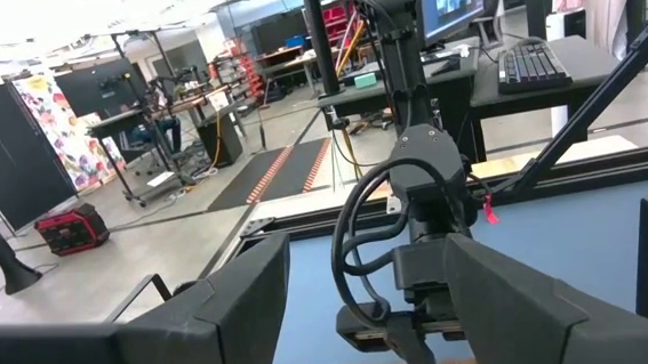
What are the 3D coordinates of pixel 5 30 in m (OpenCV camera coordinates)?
(-3.475, -1.656, 4.104)

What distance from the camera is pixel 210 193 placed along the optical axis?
355.4 cm

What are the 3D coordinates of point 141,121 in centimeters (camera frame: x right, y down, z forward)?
(-184.8, -61.1, 377.6)

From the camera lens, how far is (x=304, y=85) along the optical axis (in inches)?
207.59

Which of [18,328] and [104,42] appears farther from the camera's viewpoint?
[104,42]

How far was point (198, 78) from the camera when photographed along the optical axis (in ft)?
14.69

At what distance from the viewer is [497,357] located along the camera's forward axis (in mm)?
77

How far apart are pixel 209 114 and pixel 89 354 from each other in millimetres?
4511

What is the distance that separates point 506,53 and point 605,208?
2.704 ft

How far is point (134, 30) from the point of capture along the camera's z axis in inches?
175.15

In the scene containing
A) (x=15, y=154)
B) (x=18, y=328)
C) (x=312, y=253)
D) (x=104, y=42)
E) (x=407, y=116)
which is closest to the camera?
(x=18, y=328)

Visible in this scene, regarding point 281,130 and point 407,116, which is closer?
point 407,116

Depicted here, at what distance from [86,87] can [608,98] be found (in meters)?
4.09

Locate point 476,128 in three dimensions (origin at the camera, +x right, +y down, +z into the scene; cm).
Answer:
(42.2, -14.9, 101.4)

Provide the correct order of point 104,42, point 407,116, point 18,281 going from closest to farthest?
point 407,116 < point 18,281 < point 104,42

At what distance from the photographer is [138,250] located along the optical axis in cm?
288.7

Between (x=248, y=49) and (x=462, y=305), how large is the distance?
17.025 ft

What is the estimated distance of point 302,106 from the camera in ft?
17.02

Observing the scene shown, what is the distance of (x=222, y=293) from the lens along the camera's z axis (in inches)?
2.64

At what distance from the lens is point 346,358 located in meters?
0.41

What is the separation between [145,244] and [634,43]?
3.13 meters

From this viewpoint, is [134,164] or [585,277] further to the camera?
[134,164]

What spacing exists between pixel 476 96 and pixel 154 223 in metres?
3.09
